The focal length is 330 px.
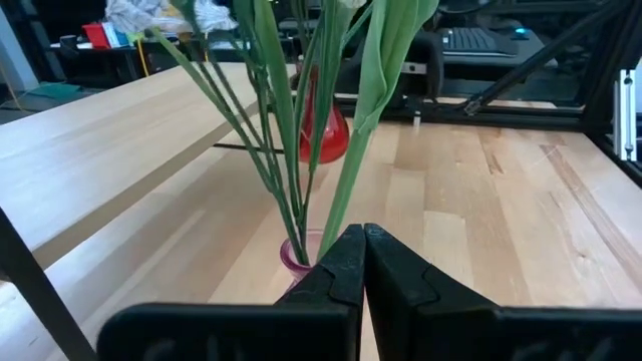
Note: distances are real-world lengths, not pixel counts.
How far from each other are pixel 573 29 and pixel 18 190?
2.343ft

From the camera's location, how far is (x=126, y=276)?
1.084ft

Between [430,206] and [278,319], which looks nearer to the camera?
[278,319]

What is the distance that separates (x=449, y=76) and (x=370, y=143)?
458 millimetres

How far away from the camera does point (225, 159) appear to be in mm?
546

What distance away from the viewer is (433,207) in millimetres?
417

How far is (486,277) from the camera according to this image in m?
0.316

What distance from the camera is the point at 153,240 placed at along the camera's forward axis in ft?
1.237

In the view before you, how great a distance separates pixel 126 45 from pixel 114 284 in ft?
7.109

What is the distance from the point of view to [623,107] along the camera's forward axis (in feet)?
1.693

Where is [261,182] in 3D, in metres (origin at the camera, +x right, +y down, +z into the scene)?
(-0.093, -0.003, 0.482)

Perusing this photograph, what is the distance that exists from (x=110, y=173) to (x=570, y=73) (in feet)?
2.623

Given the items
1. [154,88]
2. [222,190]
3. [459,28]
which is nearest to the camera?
[154,88]

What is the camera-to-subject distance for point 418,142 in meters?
0.580

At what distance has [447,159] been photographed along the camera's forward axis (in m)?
0.521

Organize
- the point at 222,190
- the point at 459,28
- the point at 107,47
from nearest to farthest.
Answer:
the point at 222,190 < the point at 459,28 < the point at 107,47

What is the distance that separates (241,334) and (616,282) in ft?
1.319

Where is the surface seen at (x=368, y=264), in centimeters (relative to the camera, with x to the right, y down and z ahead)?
(1.2, 2.2, 8.8)

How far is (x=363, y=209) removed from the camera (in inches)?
16.45

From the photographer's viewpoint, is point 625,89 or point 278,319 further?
point 625,89

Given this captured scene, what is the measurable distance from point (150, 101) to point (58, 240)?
22.2 centimetres

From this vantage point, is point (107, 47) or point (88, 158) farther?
point (107, 47)

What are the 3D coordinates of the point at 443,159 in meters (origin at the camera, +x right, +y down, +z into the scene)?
(0.193, -0.039, 0.522)
